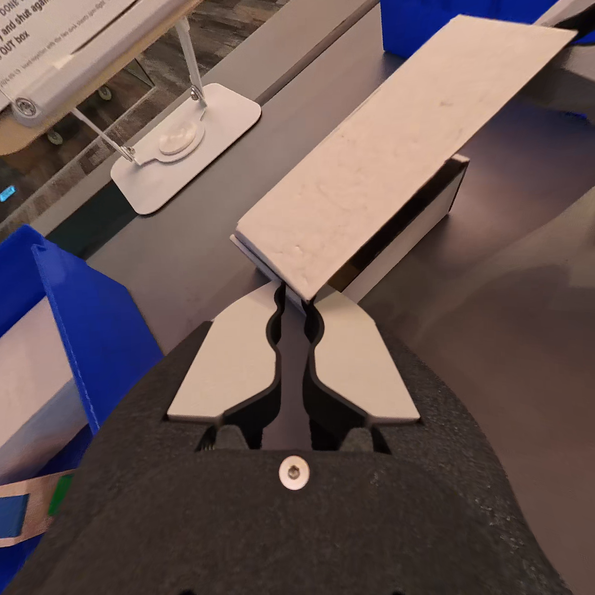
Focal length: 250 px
the white mailer box seen at x=402, y=244 distance to camera	19.0cm
point x=173, y=67 rearward offset from the blue bin seen at x=80, y=306	193.0cm
depth to point x=581, y=11	9.9cm
